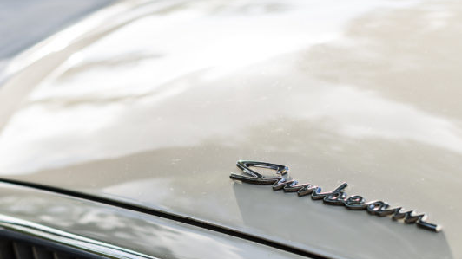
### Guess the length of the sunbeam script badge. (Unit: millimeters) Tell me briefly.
Taking its longest dimension, the sunbeam script badge measures about 177 mm.

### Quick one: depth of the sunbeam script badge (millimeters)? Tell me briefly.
From the lens, the sunbeam script badge is about 1073 mm away.

